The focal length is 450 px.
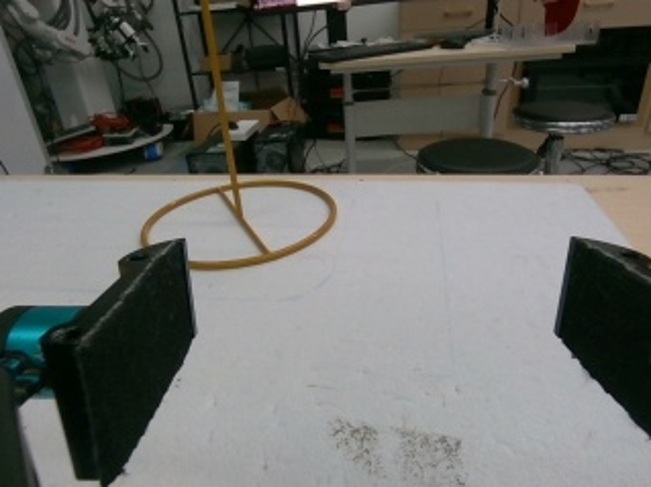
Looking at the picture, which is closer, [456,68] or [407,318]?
[407,318]

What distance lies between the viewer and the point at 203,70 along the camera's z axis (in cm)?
294.6

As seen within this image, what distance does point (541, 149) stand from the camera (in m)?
1.49

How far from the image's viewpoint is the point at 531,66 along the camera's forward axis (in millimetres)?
2250

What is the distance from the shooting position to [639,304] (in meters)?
0.07

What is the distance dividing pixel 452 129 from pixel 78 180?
164.2 cm

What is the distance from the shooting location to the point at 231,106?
2566 mm

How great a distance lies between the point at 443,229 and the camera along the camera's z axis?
0.33 meters

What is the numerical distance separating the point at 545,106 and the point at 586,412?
5.146 feet

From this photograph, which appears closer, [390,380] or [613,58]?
[390,380]

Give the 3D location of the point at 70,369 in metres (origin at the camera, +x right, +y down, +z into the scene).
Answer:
(-0.036, 0.018, 0.062)

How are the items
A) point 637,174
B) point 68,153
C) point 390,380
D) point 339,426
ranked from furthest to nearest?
point 68,153 → point 637,174 → point 390,380 → point 339,426

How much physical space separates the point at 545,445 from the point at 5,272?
0.35 m

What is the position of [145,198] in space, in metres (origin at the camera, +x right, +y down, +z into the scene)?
(-0.173, -0.043, 0.427)

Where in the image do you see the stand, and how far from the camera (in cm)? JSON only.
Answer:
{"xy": [241, 223], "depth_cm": 35.8}

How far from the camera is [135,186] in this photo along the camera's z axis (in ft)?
1.51

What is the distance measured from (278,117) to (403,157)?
74.6 centimetres

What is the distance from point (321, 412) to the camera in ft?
0.62
